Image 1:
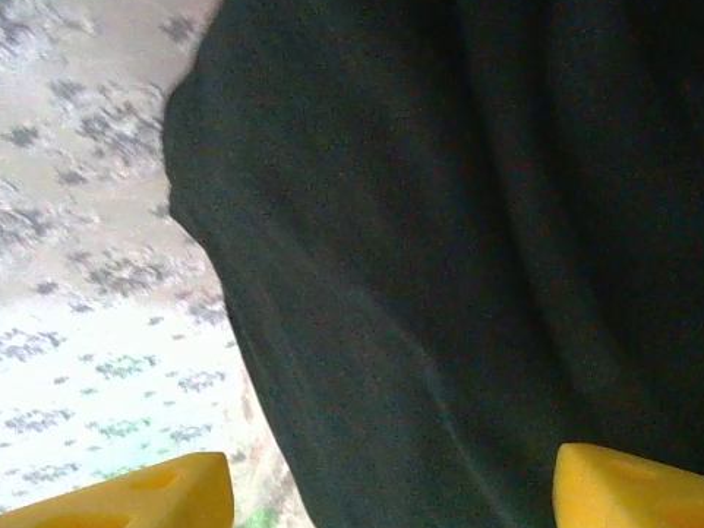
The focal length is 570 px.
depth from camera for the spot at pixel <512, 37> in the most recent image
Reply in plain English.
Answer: Close to 3.4 inches.
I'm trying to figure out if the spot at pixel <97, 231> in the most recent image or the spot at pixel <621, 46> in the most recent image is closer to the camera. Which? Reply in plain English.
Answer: The spot at pixel <621, 46> in the most recent image, I think.
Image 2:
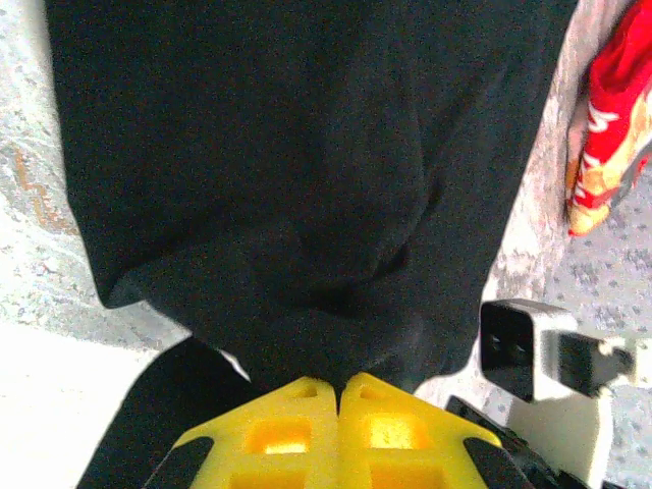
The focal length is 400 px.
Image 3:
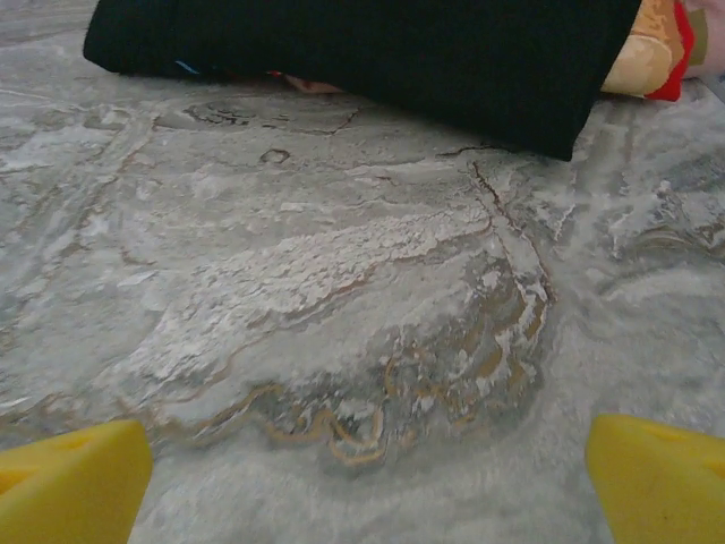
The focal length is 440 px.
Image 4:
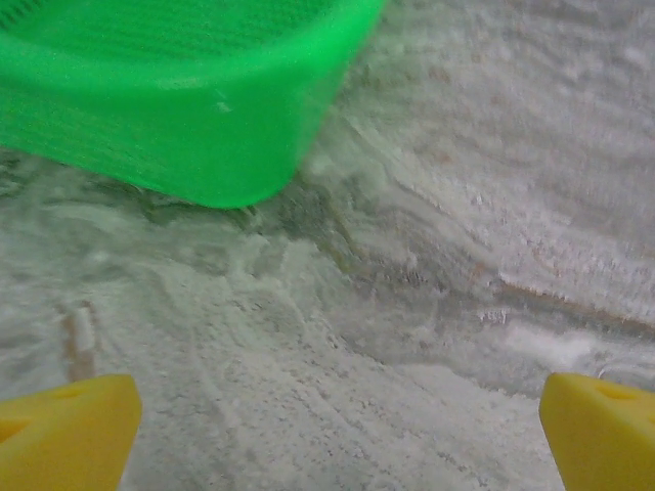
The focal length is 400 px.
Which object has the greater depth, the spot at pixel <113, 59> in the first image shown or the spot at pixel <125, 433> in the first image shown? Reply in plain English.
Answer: The spot at pixel <125, 433> in the first image shown is deeper.
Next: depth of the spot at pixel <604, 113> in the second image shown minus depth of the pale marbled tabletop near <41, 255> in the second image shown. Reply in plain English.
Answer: Around 11.2 inches, I think.
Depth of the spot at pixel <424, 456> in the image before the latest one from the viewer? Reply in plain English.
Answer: That's 5.4 inches.
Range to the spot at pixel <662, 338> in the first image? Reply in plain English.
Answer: The depth is 3.5 inches.
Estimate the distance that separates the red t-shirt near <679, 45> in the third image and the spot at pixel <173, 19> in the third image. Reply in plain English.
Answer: Around 9.7 inches.
